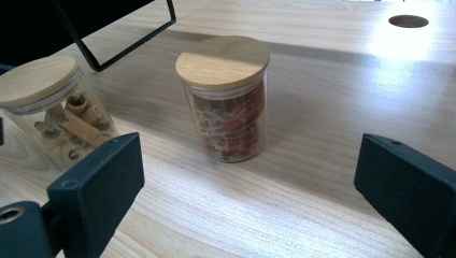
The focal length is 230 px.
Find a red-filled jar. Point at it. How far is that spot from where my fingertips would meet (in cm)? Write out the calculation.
Where the fingertips would meet: pixel (245, 147), depth ≈ 11.2 cm
Red-filled jar: pixel (228, 99), depth ≈ 15.0 cm
Forward = object depth - fingertip depth = 15.0 - 11.2 = 3.8 cm
Right of the fingertips ≈ -0.8 cm
Down from the fingertips ≈ -2.8 cm
Total distance = √(forward² + right² + down²) = √(3.8² + (-0.8)² + (-2.8)²) = 4.8 cm
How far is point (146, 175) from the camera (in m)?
0.20
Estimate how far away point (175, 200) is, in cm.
17.8
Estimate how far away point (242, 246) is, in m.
0.15
